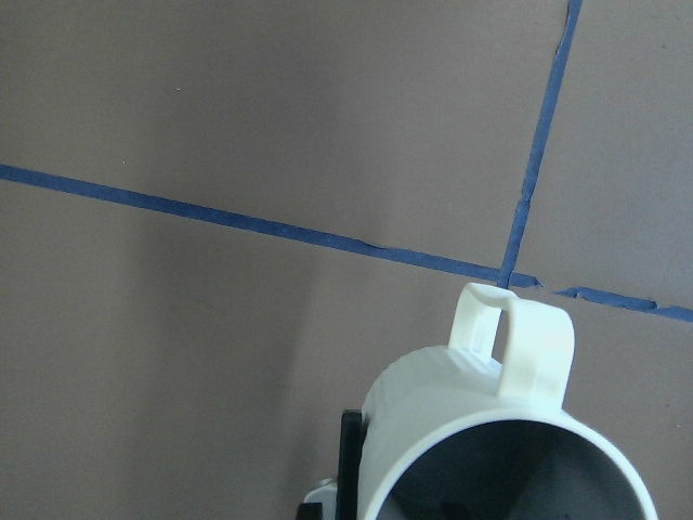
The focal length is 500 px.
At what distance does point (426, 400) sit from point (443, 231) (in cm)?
21.3

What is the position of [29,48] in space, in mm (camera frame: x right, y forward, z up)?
(-205, 323, 139)

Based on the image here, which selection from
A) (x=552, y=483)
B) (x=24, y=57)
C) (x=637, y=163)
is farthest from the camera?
(x=637, y=163)

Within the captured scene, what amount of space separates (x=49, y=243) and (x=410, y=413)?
29.4 centimetres

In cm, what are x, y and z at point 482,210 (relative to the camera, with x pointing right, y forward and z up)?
(9.8, 36.5, 3.8)

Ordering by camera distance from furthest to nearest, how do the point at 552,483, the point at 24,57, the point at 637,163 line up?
the point at 637,163 > the point at 24,57 > the point at 552,483

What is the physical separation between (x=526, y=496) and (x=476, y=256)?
0.633 feet

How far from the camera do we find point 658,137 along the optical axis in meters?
0.367

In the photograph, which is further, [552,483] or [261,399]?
[261,399]

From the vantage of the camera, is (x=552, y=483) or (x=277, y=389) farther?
(x=277, y=389)

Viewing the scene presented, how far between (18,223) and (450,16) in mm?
325

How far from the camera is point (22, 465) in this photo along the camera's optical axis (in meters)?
0.368

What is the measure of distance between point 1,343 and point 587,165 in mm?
438

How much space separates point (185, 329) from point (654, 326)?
14.05 inches

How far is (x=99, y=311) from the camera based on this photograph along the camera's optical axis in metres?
0.355

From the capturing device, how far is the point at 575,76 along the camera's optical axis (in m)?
0.355

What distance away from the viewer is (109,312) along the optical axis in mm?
356

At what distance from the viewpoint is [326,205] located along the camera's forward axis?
1.166 feet

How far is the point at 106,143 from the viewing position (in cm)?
33.6

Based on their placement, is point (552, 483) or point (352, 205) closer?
point (552, 483)

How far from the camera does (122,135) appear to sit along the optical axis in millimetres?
337

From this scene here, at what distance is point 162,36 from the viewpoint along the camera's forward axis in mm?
328

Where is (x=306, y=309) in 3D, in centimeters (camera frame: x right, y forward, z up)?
(-2.9, 36.6, -3.4)
